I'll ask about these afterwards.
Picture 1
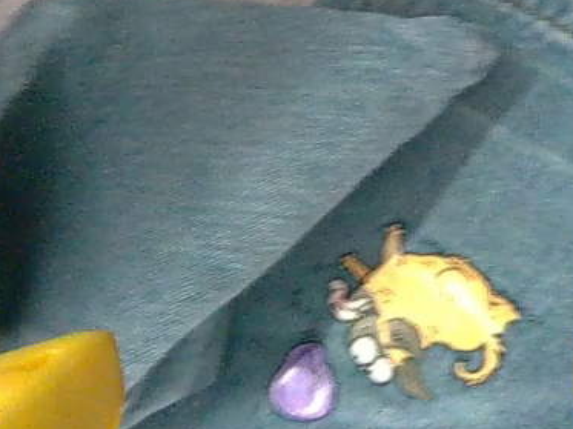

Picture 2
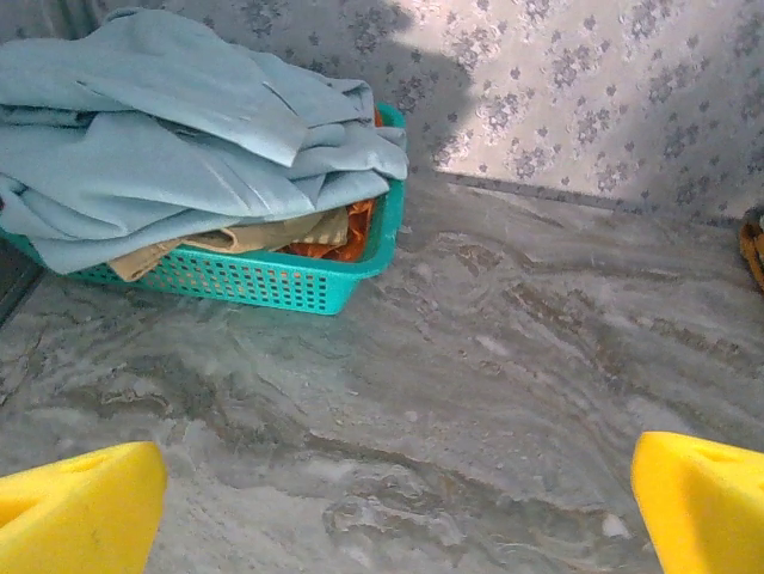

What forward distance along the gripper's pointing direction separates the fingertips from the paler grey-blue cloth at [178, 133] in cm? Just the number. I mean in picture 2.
28.9

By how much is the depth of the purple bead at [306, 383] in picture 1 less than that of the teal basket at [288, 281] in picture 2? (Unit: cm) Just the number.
19.5

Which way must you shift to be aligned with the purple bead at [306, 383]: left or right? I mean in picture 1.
left

